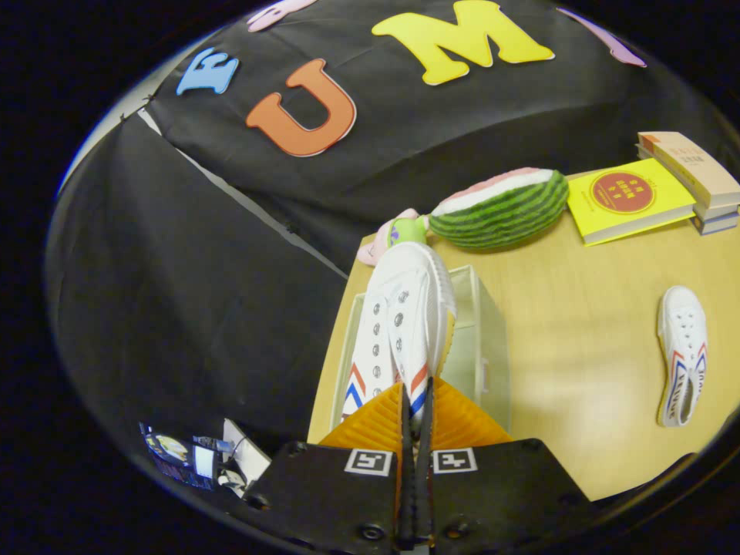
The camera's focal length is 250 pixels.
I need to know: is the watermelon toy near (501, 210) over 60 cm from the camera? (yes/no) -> no
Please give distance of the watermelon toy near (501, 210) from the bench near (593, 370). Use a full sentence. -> The segment joining the watermelon toy near (501, 210) and the bench near (593, 370) has a length of 33.0 cm.
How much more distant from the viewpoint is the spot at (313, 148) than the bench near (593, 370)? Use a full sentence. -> Relative to the camera, the spot at (313, 148) is deeper than the bench near (593, 370) by 41.7 cm.
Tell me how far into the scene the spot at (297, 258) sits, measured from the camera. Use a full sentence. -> Along the camera's viewing axis, the spot at (297, 258) is 96.9 cm out.
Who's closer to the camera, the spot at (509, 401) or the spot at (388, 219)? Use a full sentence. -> Of the spot at (388, 219) and the spot at (509, 401), the one nearer the lens is the spot at (509, 401).
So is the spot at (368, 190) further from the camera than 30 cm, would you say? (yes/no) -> yes
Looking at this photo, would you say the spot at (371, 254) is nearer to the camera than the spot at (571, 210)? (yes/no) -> no
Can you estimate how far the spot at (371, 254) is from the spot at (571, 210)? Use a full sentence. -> The segment joining the spot at (571, 210) and the spot at (371, 254) has a length of 48.0 cm.
